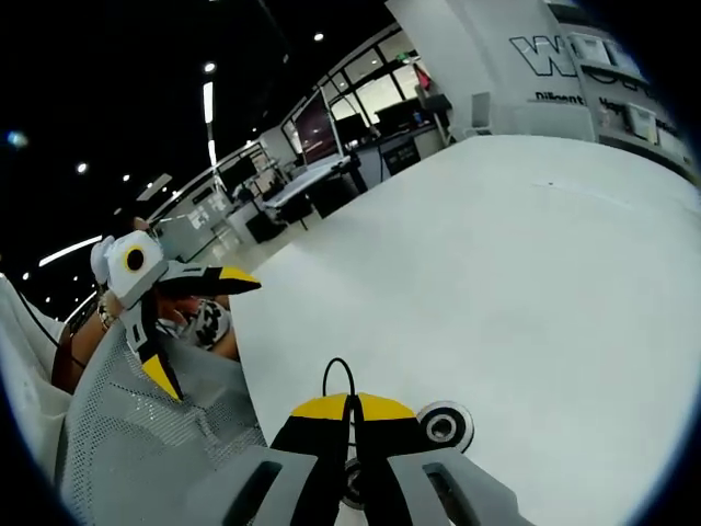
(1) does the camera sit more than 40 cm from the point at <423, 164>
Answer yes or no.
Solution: Yes
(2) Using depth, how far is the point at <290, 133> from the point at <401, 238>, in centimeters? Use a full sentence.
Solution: The Euclidean distance from the point at <290, 133> to the point at <401, 238> measures 543.9 cm.
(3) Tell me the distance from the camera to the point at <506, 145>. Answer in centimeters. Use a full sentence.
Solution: Seen from the camera, the point at <506, 145> lies at a depth of 58.2 cm.
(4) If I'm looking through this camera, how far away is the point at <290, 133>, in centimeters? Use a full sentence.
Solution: Looking through the camera, the point at <290, 133> is about 442.5 cm away.
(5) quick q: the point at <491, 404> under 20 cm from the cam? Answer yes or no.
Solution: Yes
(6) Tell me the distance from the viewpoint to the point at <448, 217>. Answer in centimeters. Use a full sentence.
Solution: Measured from the camera, the point at <448, 217> is 35.0 cm away.
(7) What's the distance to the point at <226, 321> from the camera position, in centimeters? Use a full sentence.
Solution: From where the picture was taken, the point at <226, 321> is about 67.4 cm away.
